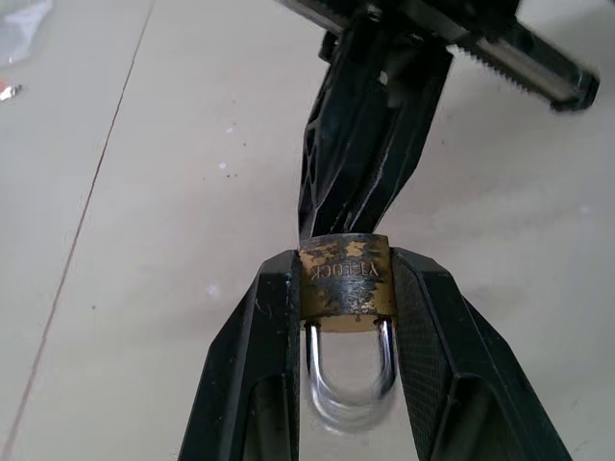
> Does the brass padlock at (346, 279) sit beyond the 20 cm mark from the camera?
No.
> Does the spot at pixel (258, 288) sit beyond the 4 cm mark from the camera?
Yes.
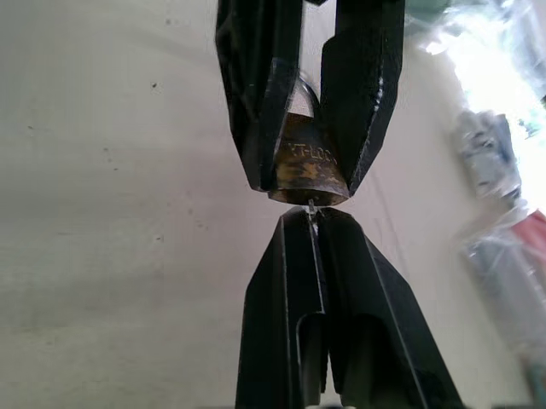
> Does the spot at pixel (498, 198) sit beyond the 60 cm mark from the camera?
No.
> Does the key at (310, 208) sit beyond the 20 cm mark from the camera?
No.
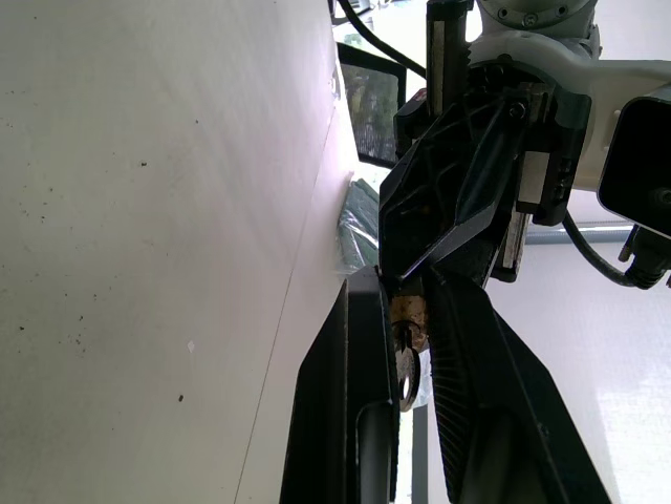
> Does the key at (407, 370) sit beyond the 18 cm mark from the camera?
No.
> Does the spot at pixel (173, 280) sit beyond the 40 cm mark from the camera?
No.
